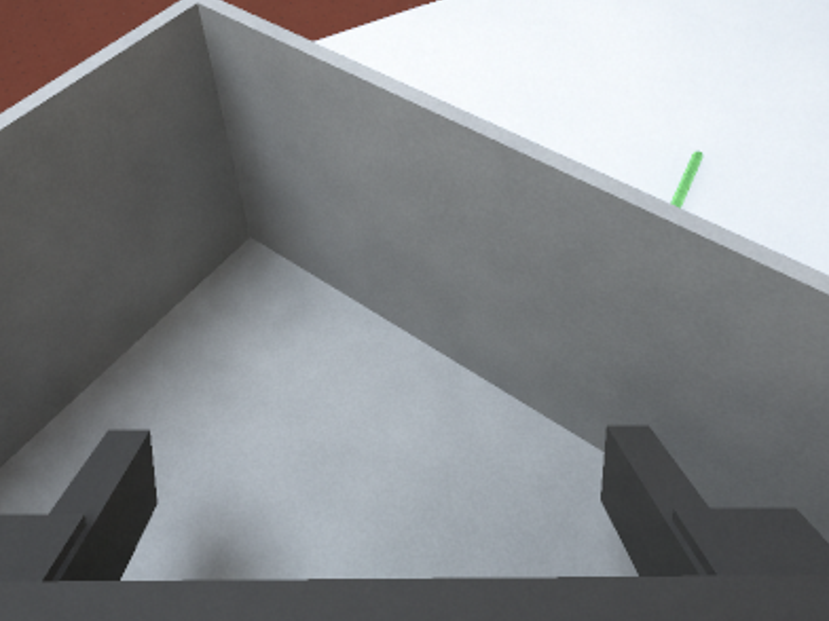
| the driver bit at pixel (686, 178) sideways correction | right 96 millimetres |
| point (432, 510) lateral side relative to the gripper | right |
| hand move to point (707, 434) | right 64 millimetres, up 2 millimetres, forward 8 millimetres |
| the driver bit at pixel (686, 178) forward offset from the fingertips along the gripper's axis | 103 millimetres |
